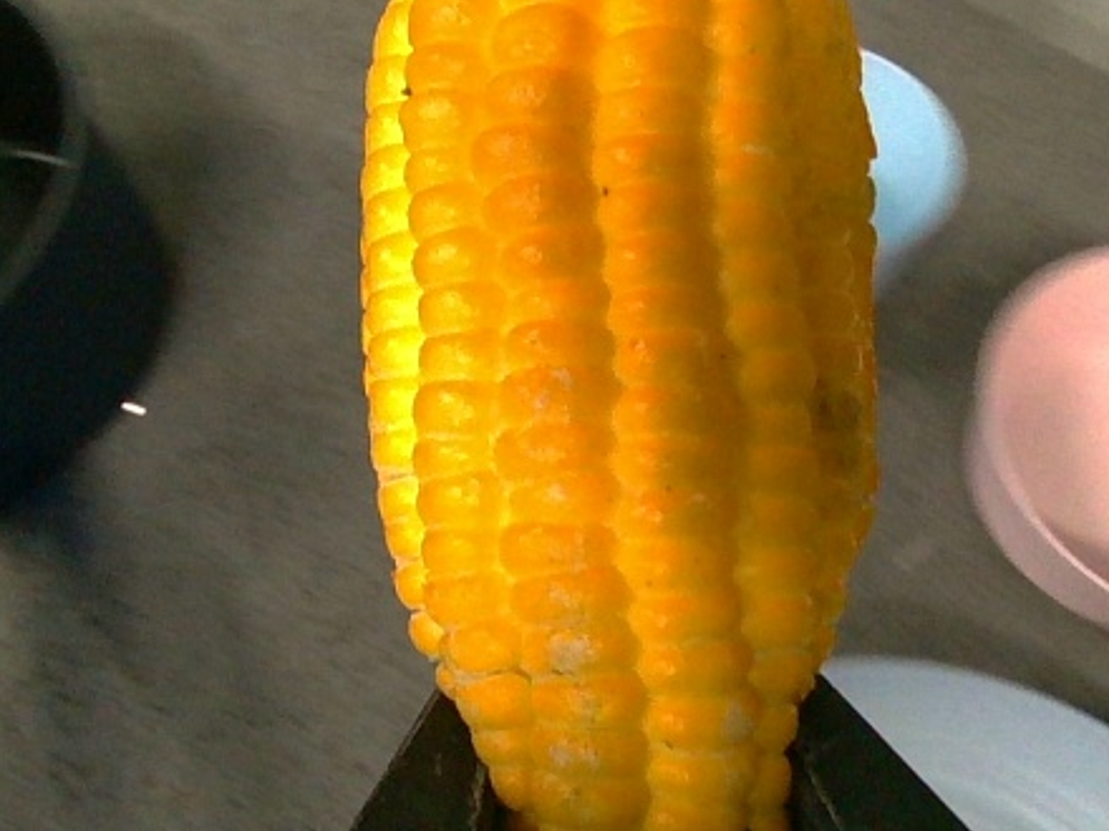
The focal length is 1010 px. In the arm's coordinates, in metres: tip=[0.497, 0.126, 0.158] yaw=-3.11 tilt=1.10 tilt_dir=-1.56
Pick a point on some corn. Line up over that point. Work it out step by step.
Corn: at (616, 381)
Going straight down, the gripper lands at: (618, 644)
Gap right in the picture: about -0.005 m
Gap up in the picture: about 0.007 m
Picture right, in the arm's axes = (cos(yaw), sin(yaw)) = (cos(-3.11), sin(-3.11)) = (-1.000, -0.032)
Picture up, in the arm's axes = (-sin(yaw), cos(yaw)) = (0.032, -1.000)
Move = gap right * picture right + gap up * picture up = -0.005 * (-1.000, -0.032) + 0.007 * (0.032, -1.000) = (0.005, -0.007) m
New position = tip + move = (0.497, 0.126) + (0.005, -0.007) = (0.502, 0.119) m
Distance to move = sqrt(0.005^2 + (-0.007)^2) = 0.009 m
Lined up before moving (within 0.02 m)? 0.009 < 0.02, so yes
